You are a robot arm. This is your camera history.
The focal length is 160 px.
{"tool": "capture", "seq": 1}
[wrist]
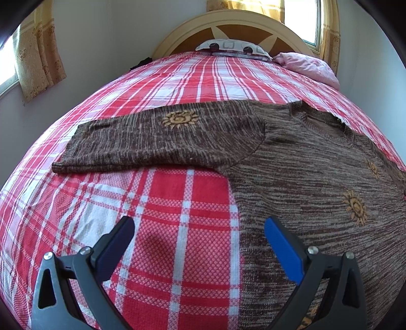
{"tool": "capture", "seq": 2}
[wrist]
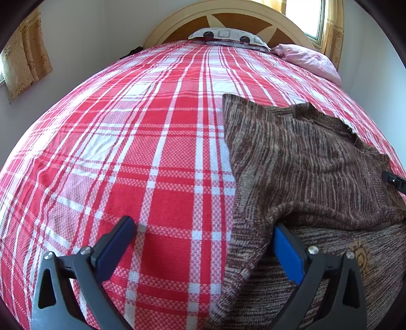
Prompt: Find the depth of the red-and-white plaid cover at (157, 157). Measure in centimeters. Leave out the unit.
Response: 14.6

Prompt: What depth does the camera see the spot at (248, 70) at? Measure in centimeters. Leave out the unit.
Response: 39.1

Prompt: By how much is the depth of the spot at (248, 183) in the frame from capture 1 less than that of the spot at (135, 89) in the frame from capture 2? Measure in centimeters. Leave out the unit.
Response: 11.9

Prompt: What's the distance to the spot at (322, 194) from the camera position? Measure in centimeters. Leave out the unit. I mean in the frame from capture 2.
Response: 11.0

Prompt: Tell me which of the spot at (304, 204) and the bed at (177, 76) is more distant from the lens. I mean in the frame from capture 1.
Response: bed at (177, 76)

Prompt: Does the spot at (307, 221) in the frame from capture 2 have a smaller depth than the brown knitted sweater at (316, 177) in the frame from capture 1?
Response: yes

